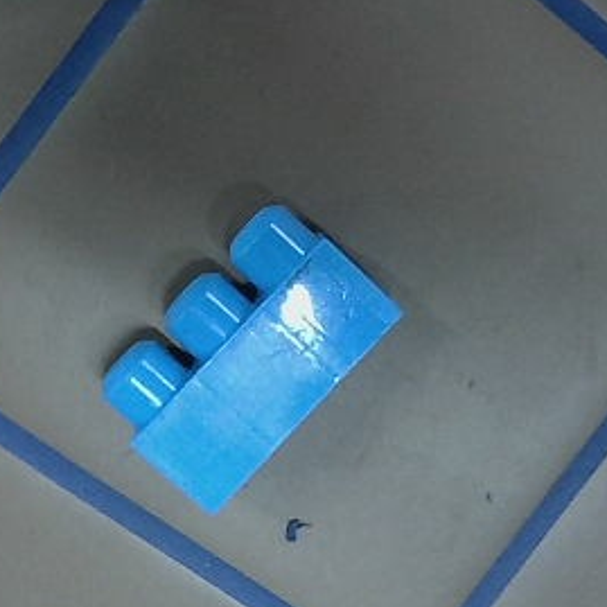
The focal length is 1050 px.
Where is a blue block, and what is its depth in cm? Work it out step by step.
Location: (220, 405)
Edges: (146, 458), (341, 254)
Size in the image = sqrt((341 - 146)^2 + (458 - 254)^2) = 282 px
Real size: about 9.4 cm
Distance = focal length * real size / size in the image = 1050 * 9.4 / 282 = 35.0 cm
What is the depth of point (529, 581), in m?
0.402
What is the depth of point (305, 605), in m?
0.394
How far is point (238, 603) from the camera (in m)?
0.391
